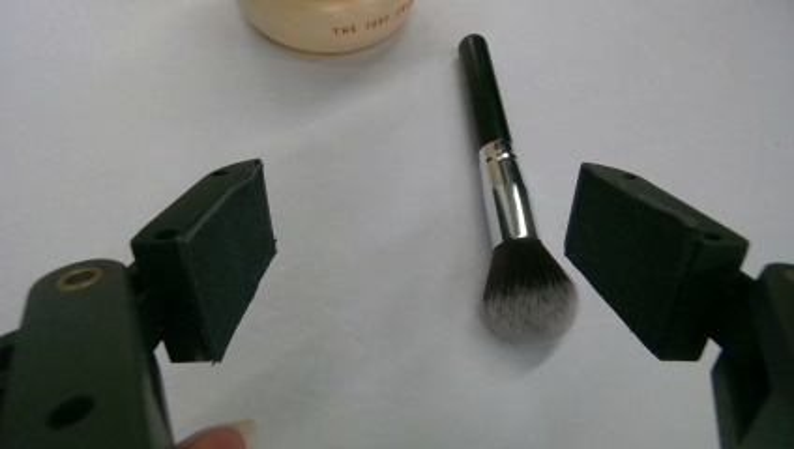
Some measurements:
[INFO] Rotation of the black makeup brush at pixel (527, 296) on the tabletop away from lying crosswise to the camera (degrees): 87
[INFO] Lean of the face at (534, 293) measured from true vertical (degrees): 78
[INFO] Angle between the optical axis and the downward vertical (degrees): 28
